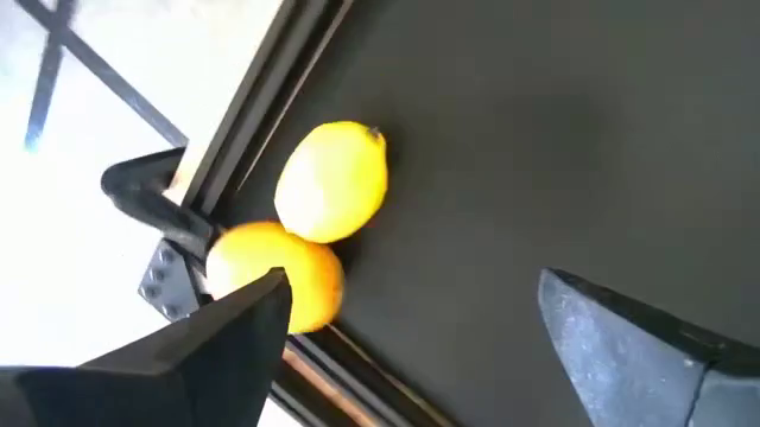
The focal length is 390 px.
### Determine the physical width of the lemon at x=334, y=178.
4.5 cm

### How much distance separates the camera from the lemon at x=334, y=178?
16.4 cm

